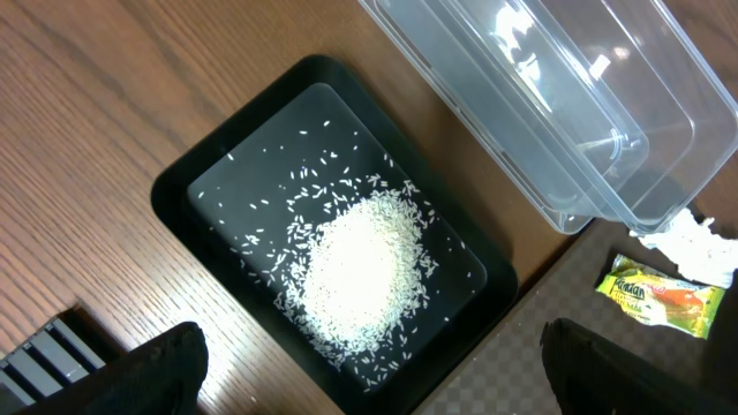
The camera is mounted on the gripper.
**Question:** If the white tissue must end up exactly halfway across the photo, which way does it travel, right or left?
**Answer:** left

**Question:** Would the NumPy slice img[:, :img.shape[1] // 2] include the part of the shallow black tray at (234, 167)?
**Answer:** yes

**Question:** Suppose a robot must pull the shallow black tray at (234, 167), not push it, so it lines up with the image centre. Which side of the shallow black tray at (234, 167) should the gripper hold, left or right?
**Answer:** right

